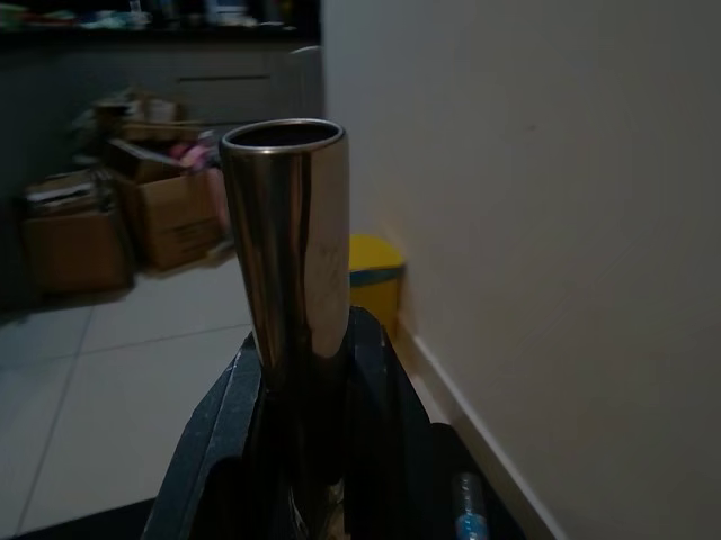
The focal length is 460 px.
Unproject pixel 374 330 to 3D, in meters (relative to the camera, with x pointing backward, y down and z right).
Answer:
(-0.084, 0.013, 0.002)

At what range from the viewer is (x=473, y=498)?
73.3 centimetres

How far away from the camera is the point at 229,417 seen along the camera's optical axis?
0.068 m

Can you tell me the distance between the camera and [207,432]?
67 mm

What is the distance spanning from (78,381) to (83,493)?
0.288 meters

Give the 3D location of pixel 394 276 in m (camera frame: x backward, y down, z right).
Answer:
(-1.050, 0.032, 0.077)

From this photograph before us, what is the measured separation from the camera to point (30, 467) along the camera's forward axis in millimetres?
835

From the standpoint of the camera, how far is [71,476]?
2.698 feet

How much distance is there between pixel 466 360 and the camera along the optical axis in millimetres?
867

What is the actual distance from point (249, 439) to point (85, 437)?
1024mm

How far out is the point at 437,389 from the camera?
0.970 meters

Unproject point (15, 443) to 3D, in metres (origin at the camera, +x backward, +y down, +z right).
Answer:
(-0.872, 0.352, -0.668)

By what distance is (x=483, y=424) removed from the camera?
83.2cm

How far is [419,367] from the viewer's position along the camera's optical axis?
1.050m
